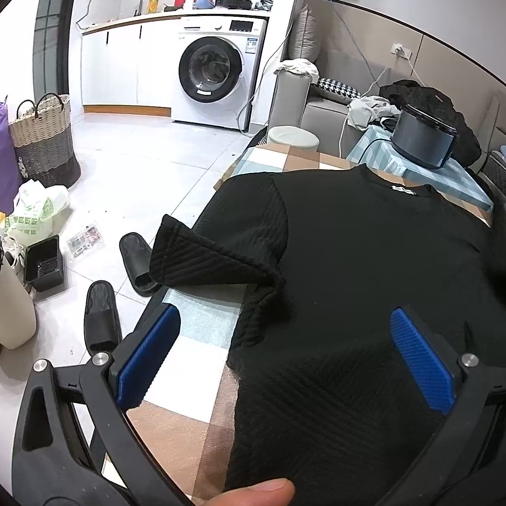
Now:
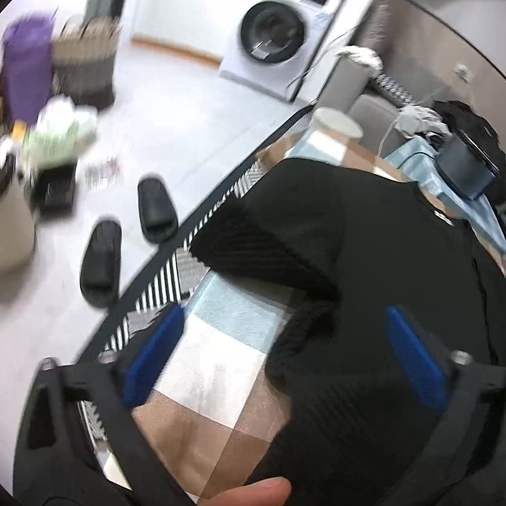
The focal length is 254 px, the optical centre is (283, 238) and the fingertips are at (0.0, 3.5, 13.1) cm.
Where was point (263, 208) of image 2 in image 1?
[202, 224]
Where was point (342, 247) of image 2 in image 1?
[287, 241]
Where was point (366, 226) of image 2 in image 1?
[312, 217]
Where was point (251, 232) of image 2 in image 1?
[187, 244]
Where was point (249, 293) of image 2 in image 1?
[205, 299]
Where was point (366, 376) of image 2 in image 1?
[323, 351]
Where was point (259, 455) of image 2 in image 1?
[231, 444]
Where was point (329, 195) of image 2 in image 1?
[269, 198]
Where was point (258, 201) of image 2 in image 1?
[199, 220]
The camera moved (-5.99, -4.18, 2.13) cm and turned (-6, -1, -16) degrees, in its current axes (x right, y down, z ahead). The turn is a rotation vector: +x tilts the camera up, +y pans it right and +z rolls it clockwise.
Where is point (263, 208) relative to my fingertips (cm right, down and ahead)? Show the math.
In image 1: (202, 224)
Lens distortion: small
Corrected for the turn = (202, 224) rotated by (6, 1, 16) degrees = (216, 176)
Shift in x = 216 - 263 = -47 px
Pixels from centre = 216 - 283 = -67 px
Depth = (focal length * move right - pixels from centre * move ahead) / shift = (254 * (-5.99) - (-67) * 2.13) / (-47) = (-1521.46 - (-142.71)) / (-47) = -1378.75 / (-47) = 29.3 cm
Right of the camera = (x - centre x) * depth / focal length = (263 - 283) * 29.3 / 254 = -2.3 cm
Down from the camera = (y - centre y) * depth / focal length = (208 - 238) * 29.3 / 254 = -3.5 cm
Offset = (right, down, depth) - fingertips = (-2.3, -3.5, 29.3) - (0.0, 3.5, 13.1) = (-2.3, -7.0, 16.2) cm
Between the fingers? no
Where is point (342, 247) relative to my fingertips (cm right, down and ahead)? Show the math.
In image 1: (287, 241)
Lens distortion: small
Corrected for the turn = (287, 241) rotated by (6, 1, 16) degrees = (294, 216)
Shift in x = 294 - 342 = -48 px
Pixels from centre = 294 - 283 = 11 px
Depth = (focal length * move right - pixels from centre * move ahead) / shift = (254 * (-5.99) - 11 * 2.13) / (-48) = (-1521.46 - 23.43) / (-48) = -1544.89 / (-48) = 32.2 cm
Right of the camera: about 7.6 cm
Down from the camera: about 1.2 cm
Offset = (right, down, depth) - fingertips = (7.6, 1.2, 32.2) - (0.0, 3.5, 13.1) = (7.6, -2.3, 19.1) cm
Between the fingers? no
